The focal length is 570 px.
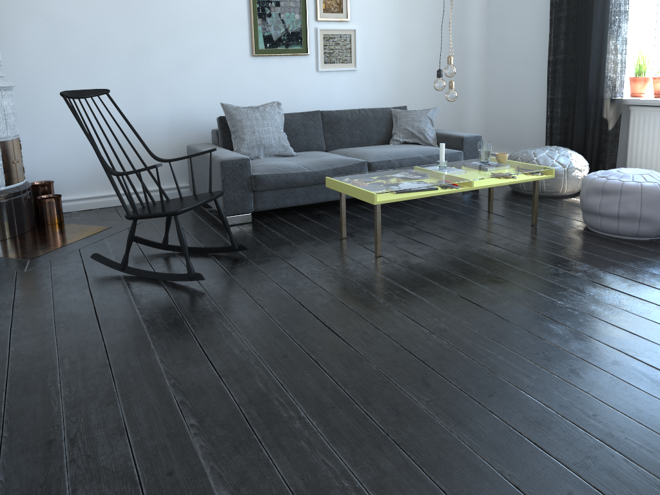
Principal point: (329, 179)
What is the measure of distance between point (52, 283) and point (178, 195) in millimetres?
2013

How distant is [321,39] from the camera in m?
5.38

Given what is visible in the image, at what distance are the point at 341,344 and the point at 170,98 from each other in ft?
10.6

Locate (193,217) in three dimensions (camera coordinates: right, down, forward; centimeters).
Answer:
(-104, 29, 433)

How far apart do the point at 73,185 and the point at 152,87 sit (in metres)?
1.02

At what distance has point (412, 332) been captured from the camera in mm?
2355

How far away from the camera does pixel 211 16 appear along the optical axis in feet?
16.0

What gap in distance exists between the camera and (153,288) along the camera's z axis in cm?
292

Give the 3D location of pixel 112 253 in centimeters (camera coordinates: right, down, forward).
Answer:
(-134, 46, 350)

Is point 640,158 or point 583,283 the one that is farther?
point 640,158

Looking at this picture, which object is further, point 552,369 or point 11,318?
point 11,318

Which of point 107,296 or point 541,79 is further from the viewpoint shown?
point 541,79

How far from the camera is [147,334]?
2.40m

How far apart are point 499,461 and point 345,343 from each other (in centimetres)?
82

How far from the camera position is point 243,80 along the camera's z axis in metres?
5.11

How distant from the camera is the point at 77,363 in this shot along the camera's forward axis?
2.17 m

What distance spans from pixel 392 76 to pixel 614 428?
450cm

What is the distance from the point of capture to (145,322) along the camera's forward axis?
252cm

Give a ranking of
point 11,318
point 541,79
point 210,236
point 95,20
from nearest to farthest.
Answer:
point 11,318
point 210,236
point 95,20
point 541,79

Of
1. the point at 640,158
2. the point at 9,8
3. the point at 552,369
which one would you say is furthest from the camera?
the point at 640,158

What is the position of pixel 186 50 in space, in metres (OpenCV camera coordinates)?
(-1.22, -1.10, 4.84)

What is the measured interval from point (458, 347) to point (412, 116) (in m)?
3.31

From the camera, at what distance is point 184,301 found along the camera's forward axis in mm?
2739
